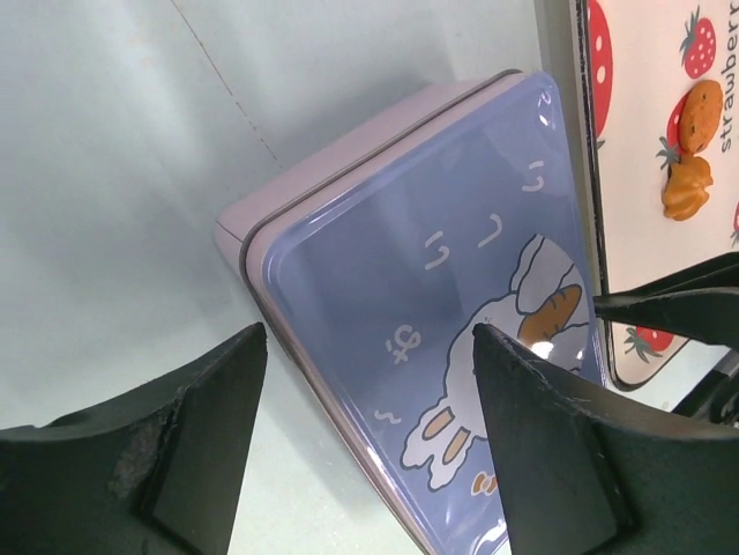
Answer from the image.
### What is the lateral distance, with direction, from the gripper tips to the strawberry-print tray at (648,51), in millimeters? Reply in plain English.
The lateral offset of the strawberry-print tray at (648,51) from the gripper fingertips is 151 mm to the right.

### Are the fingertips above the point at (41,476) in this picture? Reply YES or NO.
YES.

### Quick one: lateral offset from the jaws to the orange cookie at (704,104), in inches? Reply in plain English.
The lateral offset of the orange cookie at (704,104) from the gripper fingertips is 8.1 in to the right.

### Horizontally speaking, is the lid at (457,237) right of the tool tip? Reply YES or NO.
YES

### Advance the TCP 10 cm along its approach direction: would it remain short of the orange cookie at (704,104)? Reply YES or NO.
YES

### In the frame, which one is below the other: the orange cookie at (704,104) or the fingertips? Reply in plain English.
In the frame, the fingertips are below the orange cookie at (704,104).

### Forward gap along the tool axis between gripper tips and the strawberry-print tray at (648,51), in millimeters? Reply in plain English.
Counting only the direction the gripper points, the strawberry-print tray at (648,51) is ahead of the jaw tips by 167 mm.

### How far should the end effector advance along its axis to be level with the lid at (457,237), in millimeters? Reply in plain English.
The lid at (457,237) lies ahead of the gripper tips, along the gripper axis, by 19 mm.

